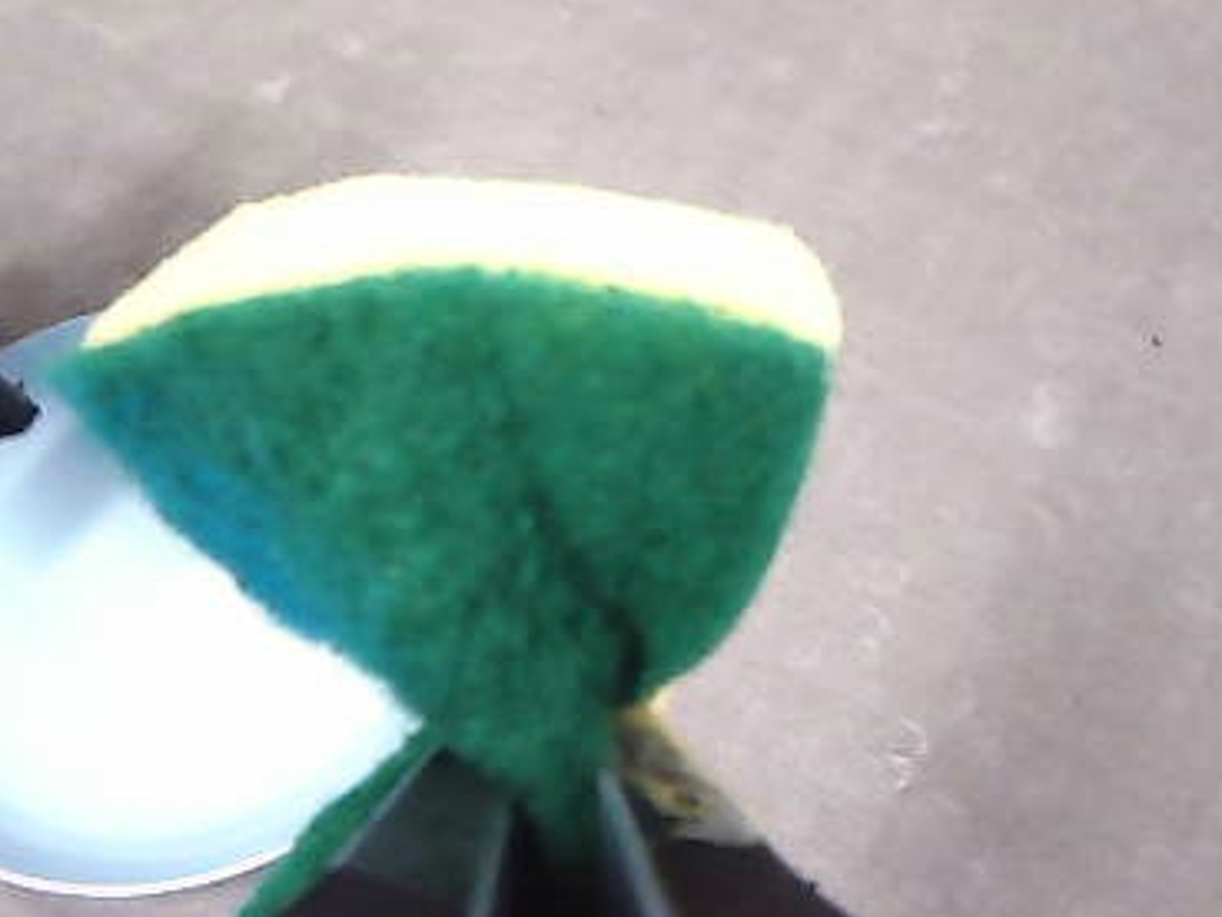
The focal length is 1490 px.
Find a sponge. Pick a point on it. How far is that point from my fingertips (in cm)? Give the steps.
Where the fingertips would meet: at (553, 733), depth ≈ 13.4 cm
Sponge: at (486, 430), depth ≈ 11.1 cm
Forward = object depth − fingertip depth = 11.1 − 13.4 = -2.3 cm
Right of the fingertips ≈ -0.5 cm
Down from the fingertips ≈ -2.7 cm
Distance = √(forward² + right² + down²) = √((-2.3)² + (-0.5)² + (-2.7)²) = 3.6 cm
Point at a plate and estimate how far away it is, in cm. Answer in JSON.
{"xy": [58, 696], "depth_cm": 45.5}
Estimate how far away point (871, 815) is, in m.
0.441
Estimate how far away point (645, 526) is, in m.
0.117
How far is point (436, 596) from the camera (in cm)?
11.1
